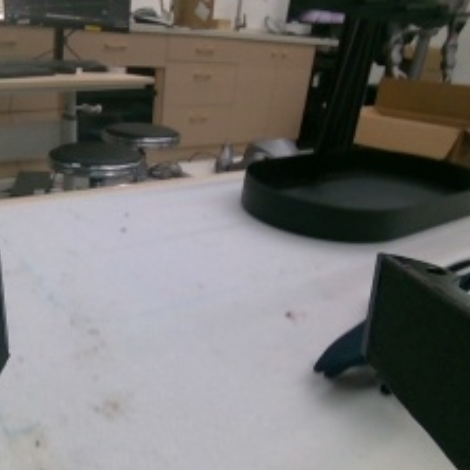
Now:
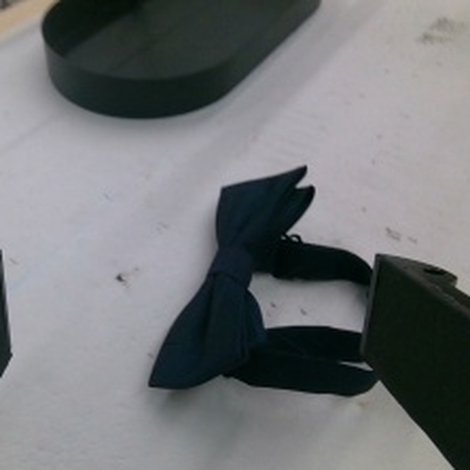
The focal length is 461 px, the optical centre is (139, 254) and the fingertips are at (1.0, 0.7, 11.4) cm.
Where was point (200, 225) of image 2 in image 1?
[359, 303]
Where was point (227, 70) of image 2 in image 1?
[393, 219]
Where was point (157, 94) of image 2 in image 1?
[329, 220]
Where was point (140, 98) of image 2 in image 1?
[316, 220]
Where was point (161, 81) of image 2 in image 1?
[337, 210]
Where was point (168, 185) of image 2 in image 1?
[333, 276]
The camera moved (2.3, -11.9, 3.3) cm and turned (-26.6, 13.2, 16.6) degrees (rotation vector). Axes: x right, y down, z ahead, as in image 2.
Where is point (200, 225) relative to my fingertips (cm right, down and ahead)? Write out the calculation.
Same point in image 1: (359, 303)
Lens distortion: small
Corrected for the turn = (359, 303) rotated by (26.6, -13.2, -16.6) degrees = (226, 36)
Shift in y = 36 - 225 = -189 px
Pixels from centre = 36 - 254 = -218 px
Depth = (focal length * move down - pixels from centre * move ahead) / shift = (461 * (-11.9) - (-218) * 3.3) / (-189) = (-5485.9 - (-719.4)) / (-189) = -4766.5 / (-189) = 25.2 cm
Right of the camera = (x - centre x) * depth / focal length = (200 - 139) * 25.2 / 461 = 3.3 cm
Down from the camera = (y - centre y) * depth / focal length = (225 - 254) * 25.2 / 461 = -1.6 cm
From the fingertips = (right, down, depth) - fingertips = (3.3, -1.6, 25.2) - (1.0, 0.7, 11.4) = (2.3, -2.3, 13.8) cm
Is that point where the fingertips would close? no
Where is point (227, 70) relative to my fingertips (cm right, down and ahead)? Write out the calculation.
Same point in image 1: (393, 219)
Lens distortion: small
Corrected for the turn = (393, 219) rotated by (26.6, -13.2, -16.6) degrees = (247, -72)
Shift in y = -72 - 70 = -142 px
Pixels from centre = -72 - 254 = -326 px
Depth = (focal length * move down - pixels from centre * move ahead) / shift = (461 * (-11.9) - (-326) * 3.3) / (-142) = (-5485.9 - (-1075.8)) / (-142) = -4410.1 / (-142) = 31.1 cm
Right of the camera = (x - centre x) * depth / focal length = (227 - 139) * 31.1 / 461 = 5.9 cm
Down from the camera = (y - centre y) * depth / focal length = (70 - 254) * 31.1 / 461 = -12.4 cm
From the fingertips = (right, down, depth) - fingertips = (5.9, -12.4, 31.1) - (1.0, 0.7, 11.4) = (4.9, -13.1, 19.7) cm
Is that point where the fingertips would close? no
